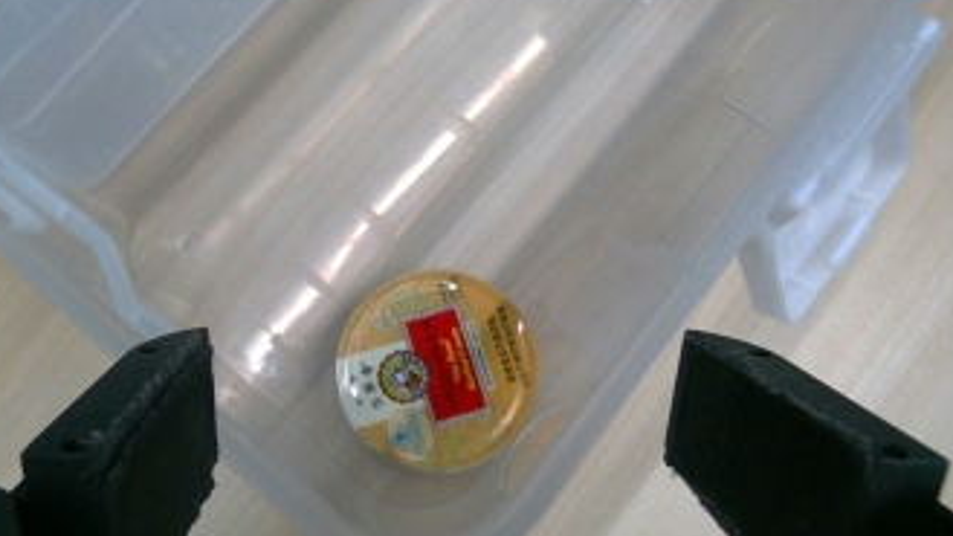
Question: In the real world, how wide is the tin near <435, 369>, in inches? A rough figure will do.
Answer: 3 inches

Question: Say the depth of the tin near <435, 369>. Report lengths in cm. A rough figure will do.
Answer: 22 centimetres

